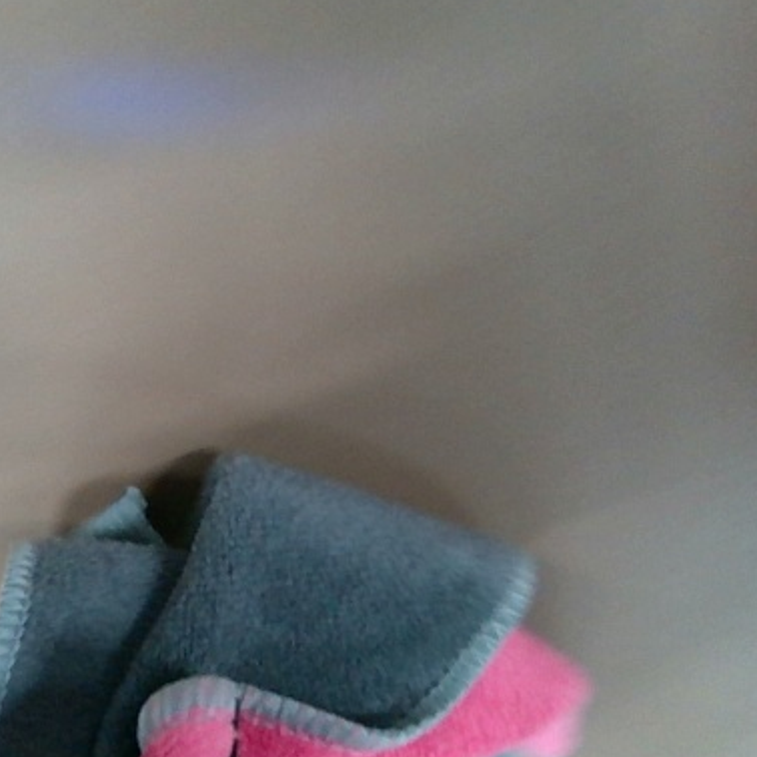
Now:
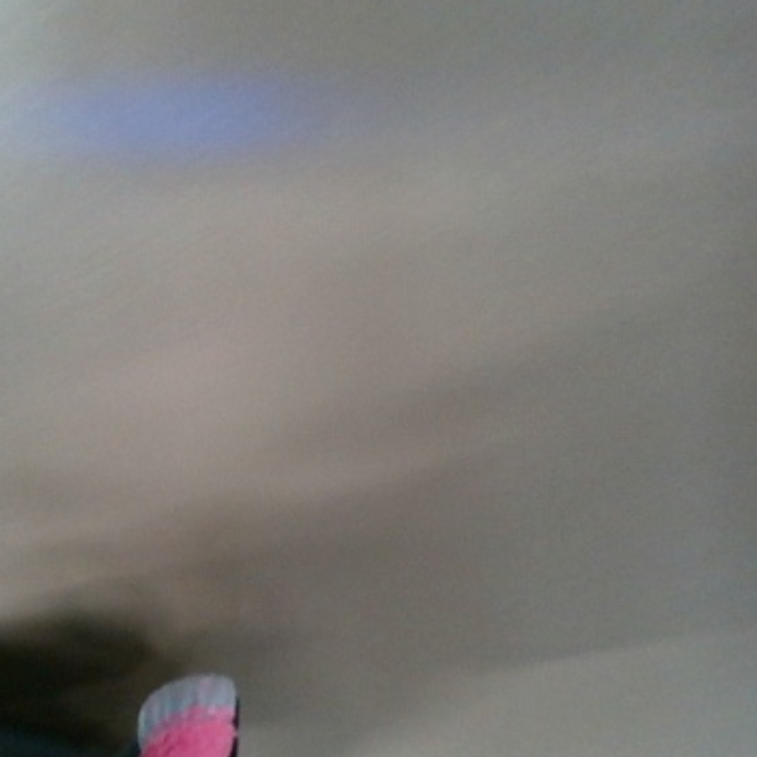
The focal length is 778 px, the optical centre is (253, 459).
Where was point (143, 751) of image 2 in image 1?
on the gripper
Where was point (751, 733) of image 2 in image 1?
[719, 437]
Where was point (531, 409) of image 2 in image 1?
[526, 122]
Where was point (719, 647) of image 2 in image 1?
[690, 351]
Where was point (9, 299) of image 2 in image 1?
[67, 41]
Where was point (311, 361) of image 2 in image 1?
[339, 87]
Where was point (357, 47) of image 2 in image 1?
out of view
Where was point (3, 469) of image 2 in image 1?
[63, 226]
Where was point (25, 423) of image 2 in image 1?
[83, 173]
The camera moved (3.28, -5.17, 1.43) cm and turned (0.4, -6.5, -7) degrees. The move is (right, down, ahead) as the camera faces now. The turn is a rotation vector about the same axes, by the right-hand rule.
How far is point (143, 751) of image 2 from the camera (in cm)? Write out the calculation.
Same point in image 1: it moves with the camera, so can't triangulate
Estimated depth ≈ 13.5 cm
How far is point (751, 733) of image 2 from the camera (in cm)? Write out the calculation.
Same point in image 1: (719, 437)
Lens distortion: small
Without the rotation = (719, 437) rotated by (-0.4, 6.5, 7) degrees = (847, 508)
Parallax in y = 508 - 733 = -225 px
Pixels from centre = 508 - 459 = 49 px
Depth = (focal length · move down - pixels from centre · move ahead) / parallax = (778 · (-5.17) - 49 · 1.43) / (-225) = (-4022.26 - 70.07) / (-225) = -4092.33 / (-225) = 18.2 cm
